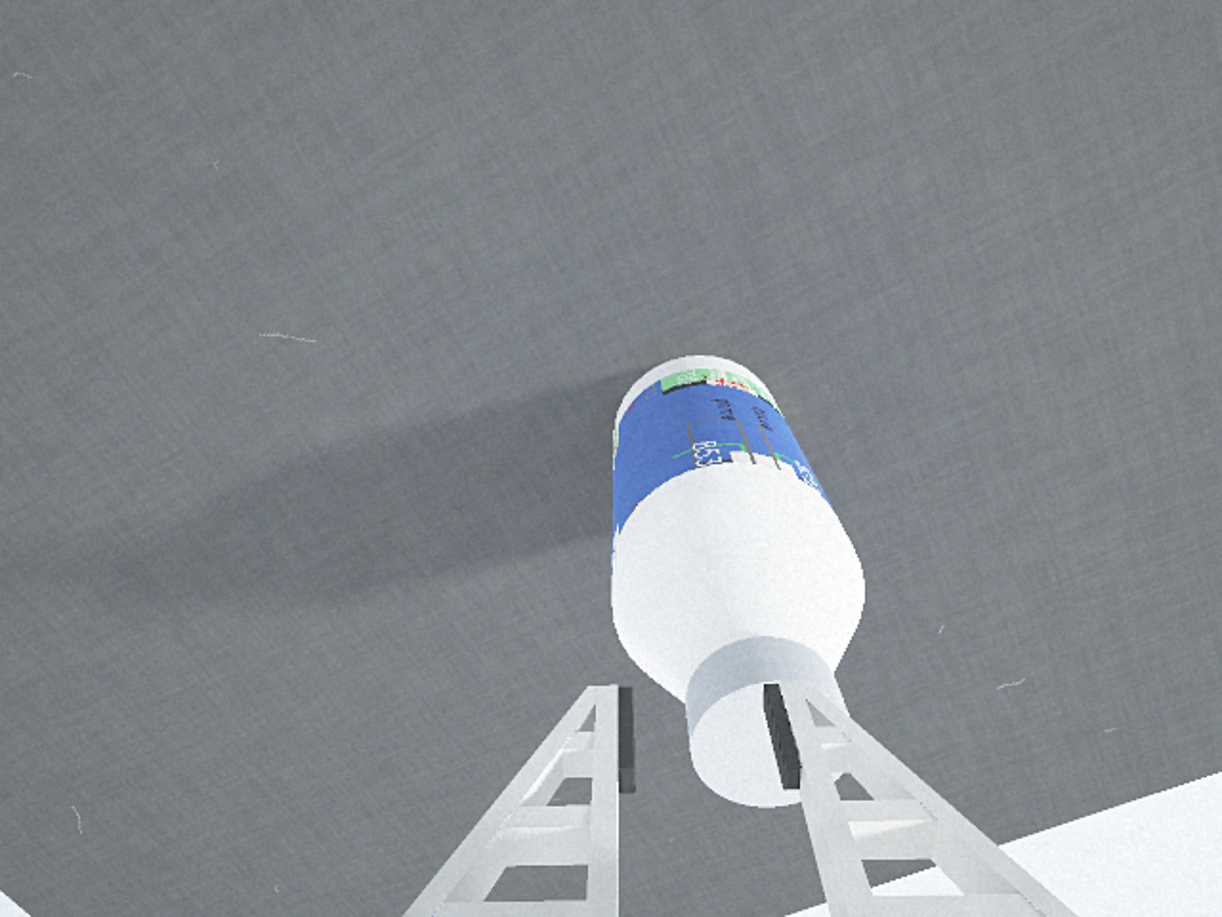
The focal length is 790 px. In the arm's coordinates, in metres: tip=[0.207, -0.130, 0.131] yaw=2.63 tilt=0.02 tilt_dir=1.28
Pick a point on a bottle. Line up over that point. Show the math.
Bottle: at (726, 564)
Spot straight below the gripper: (680, 567)
Gap right in the picture ≈ 0.010 m
Gap up in the picture ≈ 0.002 m
Picture right, in the arm's axes = (cos(yaw), sin(yaw)) = (cos(2.63), sin(2.63)) = (-0.872, 0.490)
Picture up, in the arm's axes = (-sin(yaw), cos(yaw)) = (-0.490, -0.872)
Move = gap right × picture right + gap up × picture up = 0.010 × (-0.872, 0.490) + 0.002 × (-0.490, -0.872) = (-0.010, 0.003) m
New position = tip + move = (0.207, -0.130) + (-0.010, 0.003) = (0.197, -0.127) m
Length of the move = √((-0.010)² + 0.003²) = 0.010 m
Already lined up (within 0.02 m)? 0.010 < 0.02, so yes
